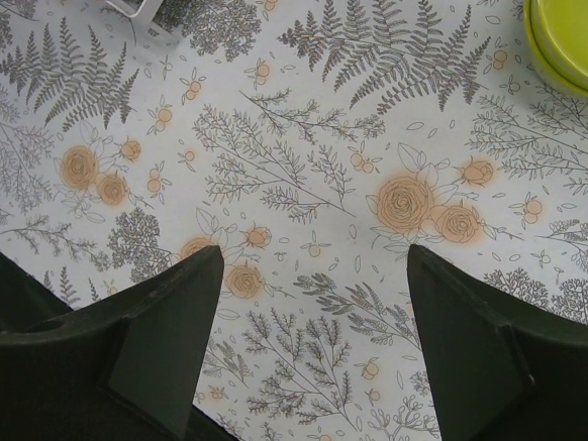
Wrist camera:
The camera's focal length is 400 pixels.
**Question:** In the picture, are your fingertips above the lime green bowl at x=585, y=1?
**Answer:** No.

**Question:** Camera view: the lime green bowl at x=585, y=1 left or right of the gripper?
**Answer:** Right.

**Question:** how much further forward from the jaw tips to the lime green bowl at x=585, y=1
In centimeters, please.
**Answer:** 16.5 centimeters.

